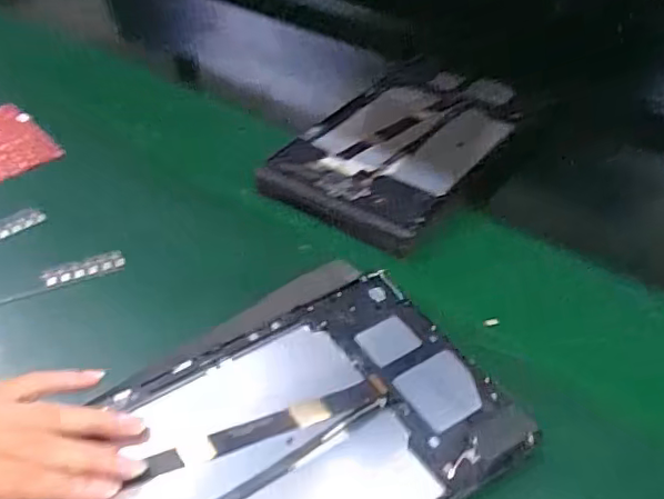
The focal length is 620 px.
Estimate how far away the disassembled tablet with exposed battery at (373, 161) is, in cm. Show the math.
Endpoints: (256, 184), (522, 106)
Actual span: about 24.4 cm
Span in the image = sqrt((522 - 256)^2 + (184 - 106)^2) = 277 px
Depth = focal length * actual span / span in the image = 620 * 24.4 / 277 = 54.6 cm
